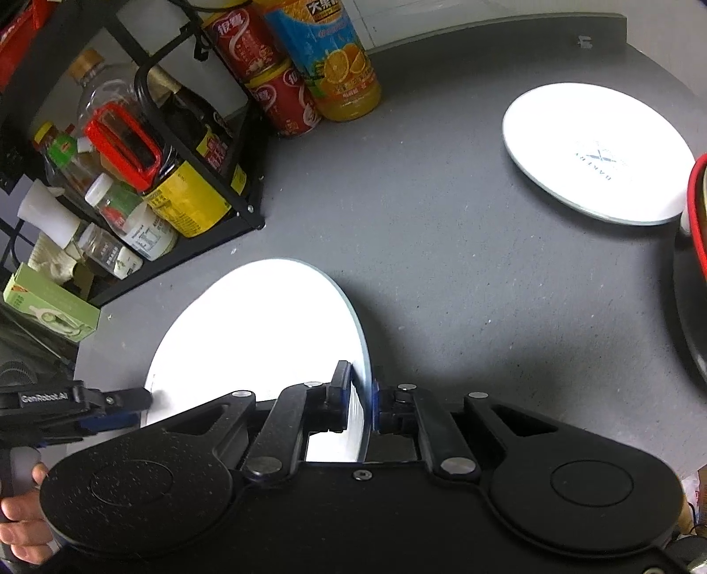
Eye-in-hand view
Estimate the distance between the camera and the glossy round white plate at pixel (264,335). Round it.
It's roughly 20 centimetres from the lens.

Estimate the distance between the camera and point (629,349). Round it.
It's roughly 15 centimetres from the lens.

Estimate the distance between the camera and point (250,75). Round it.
It's roughly 28 centimetres from the lens.

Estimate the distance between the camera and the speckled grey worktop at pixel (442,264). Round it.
It's roughly 22 centimetres from the lens.

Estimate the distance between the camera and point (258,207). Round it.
It's roughly 31 centimetres from the lens.

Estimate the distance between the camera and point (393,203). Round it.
It's roughly 26 centimetres from the lens.

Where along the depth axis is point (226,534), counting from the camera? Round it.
It's about 4 centimetres away.

